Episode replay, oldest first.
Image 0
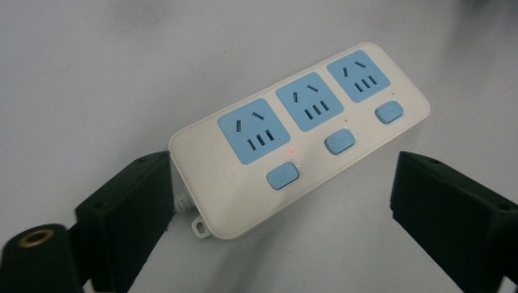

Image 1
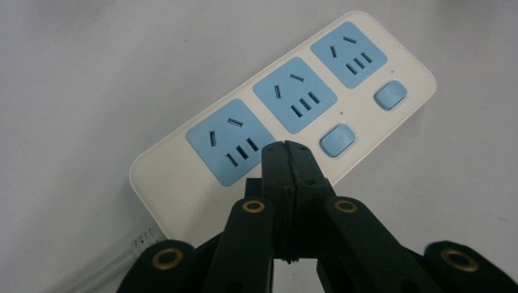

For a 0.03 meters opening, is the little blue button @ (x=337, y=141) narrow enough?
yes
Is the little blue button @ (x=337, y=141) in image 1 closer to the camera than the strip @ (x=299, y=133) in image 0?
yes
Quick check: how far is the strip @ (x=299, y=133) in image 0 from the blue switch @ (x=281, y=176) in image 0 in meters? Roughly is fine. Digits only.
0.03
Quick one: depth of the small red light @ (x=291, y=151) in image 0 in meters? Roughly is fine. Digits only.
0.16
